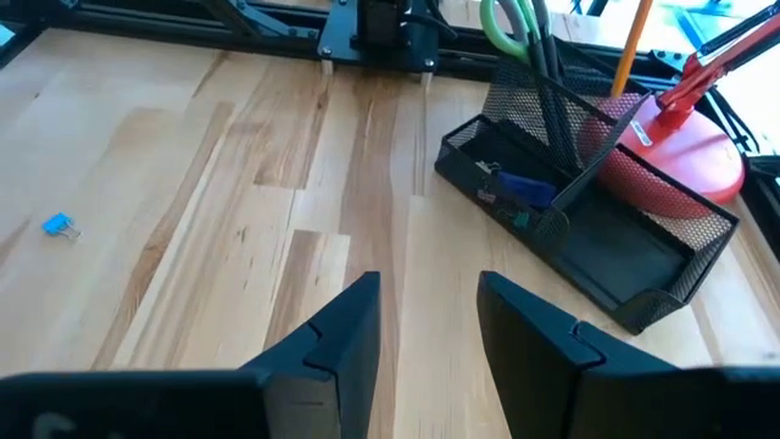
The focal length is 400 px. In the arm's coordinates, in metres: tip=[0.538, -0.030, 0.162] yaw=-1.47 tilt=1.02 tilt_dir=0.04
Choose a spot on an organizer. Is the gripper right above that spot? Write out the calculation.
Organizer: at (631, 255)
Going straight down, the gripper lands at: (389, 417)
Offset right in the picture ≈ 0.193 m
Offset up in the picture ≈ 0.122 m
Picture right, in the arm's axes = (cos(yaw), sin(yaw)) = (cos(-1.47), sin(-1.47)) = (0.101, -0.995)
Picture up, in the arm's axes = (-sin(yaw), cos(yaw)) = (0.995, 0.101)
Move = offset right × picture right + offset up × picture up = 0.193 × (0.101, -0.995) + 0.122 × (0.995, 0.101) = (0.141, -0.180) m
Goal = tip + move = (0.538, -0.030) + (0.141, -0.180) = (0.679, -0.210) m
Distance to move = √(0.141² + (-0.180)²) = 0.229 m
Lined up (within 0.02 m)? 0.229 ≥ 0.02, so no
